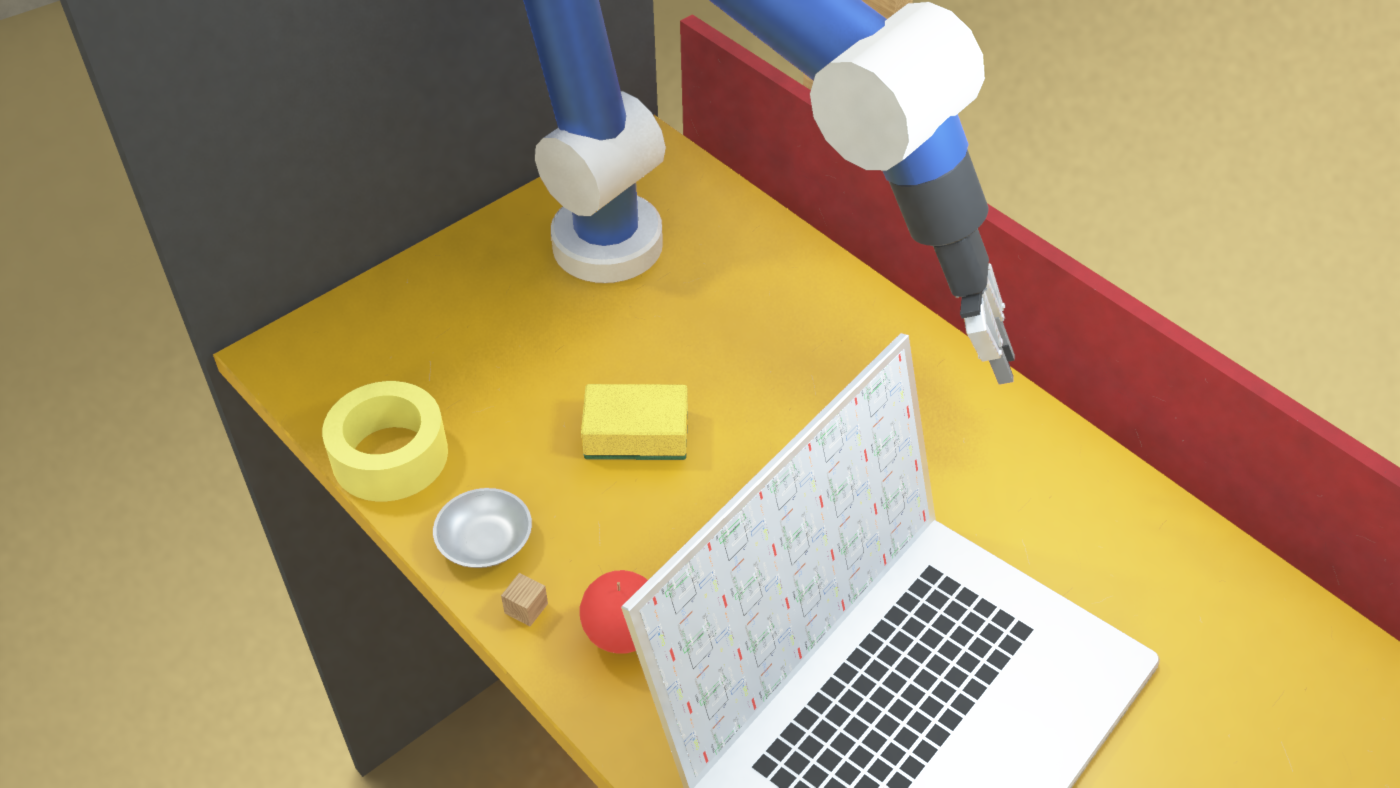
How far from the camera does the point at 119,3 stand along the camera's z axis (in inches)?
50.66

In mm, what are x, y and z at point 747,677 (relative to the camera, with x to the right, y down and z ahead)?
(39, 235, 1232)

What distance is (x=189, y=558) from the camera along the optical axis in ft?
8.355

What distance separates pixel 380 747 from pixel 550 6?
126.9cm

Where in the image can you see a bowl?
(482,527)

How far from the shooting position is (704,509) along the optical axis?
1.428 metres

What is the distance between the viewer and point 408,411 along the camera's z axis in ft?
4.851

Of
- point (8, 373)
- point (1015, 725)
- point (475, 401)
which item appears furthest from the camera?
point (8, 373)

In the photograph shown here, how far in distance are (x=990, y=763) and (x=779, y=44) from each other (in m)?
0.613

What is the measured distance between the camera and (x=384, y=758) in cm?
227.9

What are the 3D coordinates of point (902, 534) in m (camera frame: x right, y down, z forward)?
(0.185, 0.128, 1.361)

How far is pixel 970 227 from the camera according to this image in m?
1.218

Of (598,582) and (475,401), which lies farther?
(475,401)

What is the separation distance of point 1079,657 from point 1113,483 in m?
0.215

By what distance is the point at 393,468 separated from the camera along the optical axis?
1.408 meters

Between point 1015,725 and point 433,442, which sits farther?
point 433,442

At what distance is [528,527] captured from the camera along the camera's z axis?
1.390 metres

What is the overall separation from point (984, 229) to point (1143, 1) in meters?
2.348
